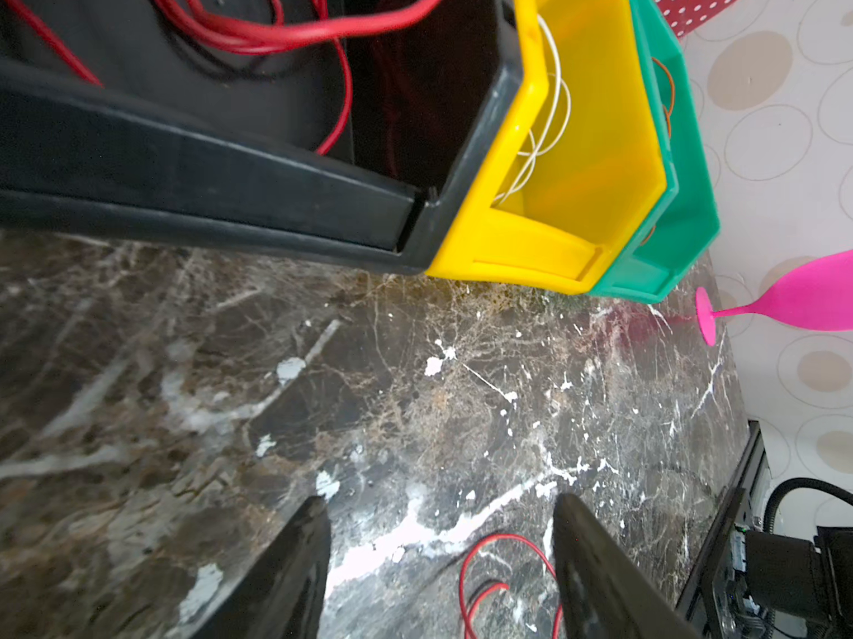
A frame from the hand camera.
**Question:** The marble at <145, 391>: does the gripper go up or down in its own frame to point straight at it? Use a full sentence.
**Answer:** For pointing at the marble at <145, 391>, the required vertical shift in the gripper's own frame is up.

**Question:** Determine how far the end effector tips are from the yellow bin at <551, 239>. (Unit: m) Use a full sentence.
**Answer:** Distance from the claw tips to the yellow bin at <551, 239> is estimated at 0.119 m.

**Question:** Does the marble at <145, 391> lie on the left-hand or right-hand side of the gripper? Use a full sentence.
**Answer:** Relative to the end effector, the marble at <145, 391> falls on the left.

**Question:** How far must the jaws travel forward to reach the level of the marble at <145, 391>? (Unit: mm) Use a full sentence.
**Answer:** Along the tool axis, the marble at <145, 391> sits beyond the tool tip by 17 mm.

